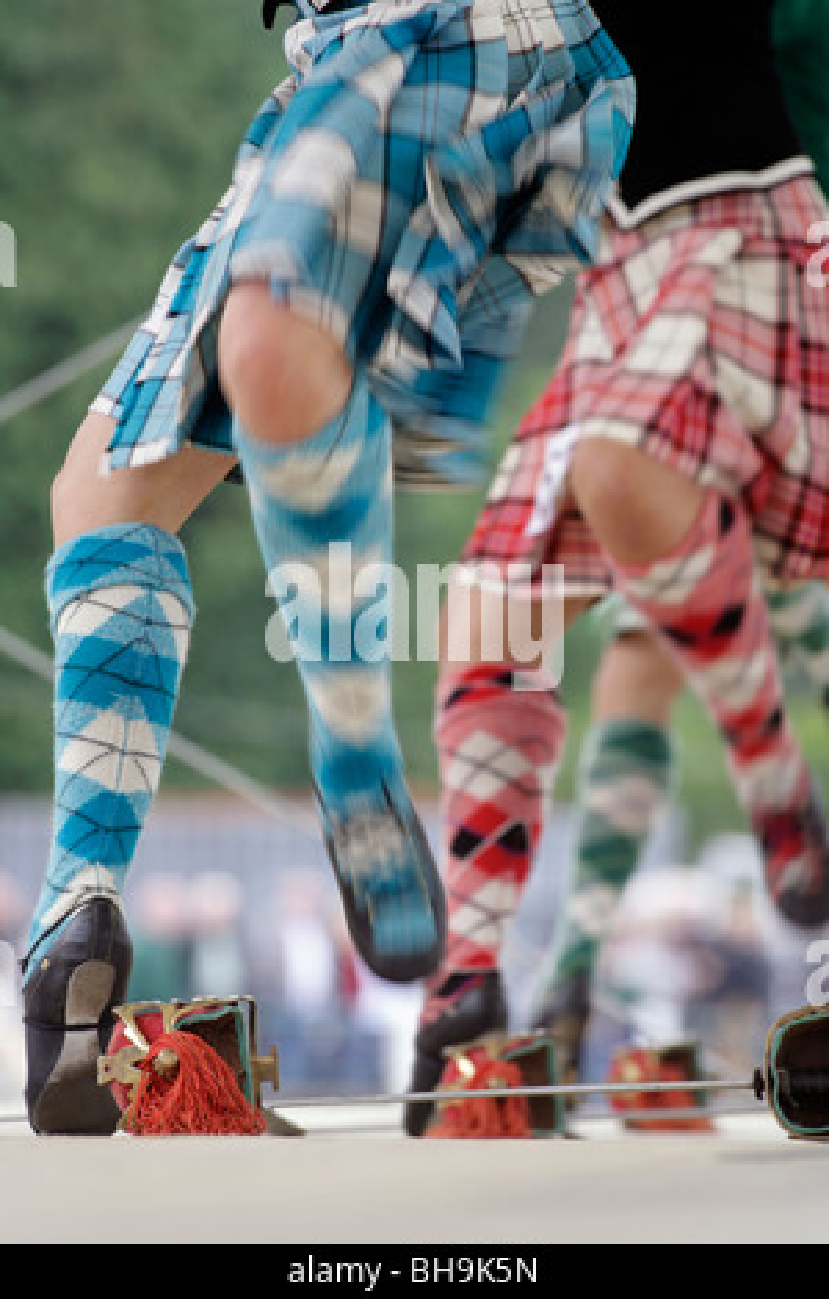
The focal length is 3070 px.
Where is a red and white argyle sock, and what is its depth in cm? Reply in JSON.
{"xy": [493, 802], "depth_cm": 287.9}
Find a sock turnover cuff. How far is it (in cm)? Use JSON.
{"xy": [120, 565], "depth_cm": 233.4}
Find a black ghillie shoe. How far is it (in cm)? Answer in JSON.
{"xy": [75, 1021], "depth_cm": 223.5}
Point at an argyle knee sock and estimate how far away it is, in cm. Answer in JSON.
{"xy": [111, 703], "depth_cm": 232.3}
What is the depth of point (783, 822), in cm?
310.5
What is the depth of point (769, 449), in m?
2.87
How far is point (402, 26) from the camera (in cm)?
220.3
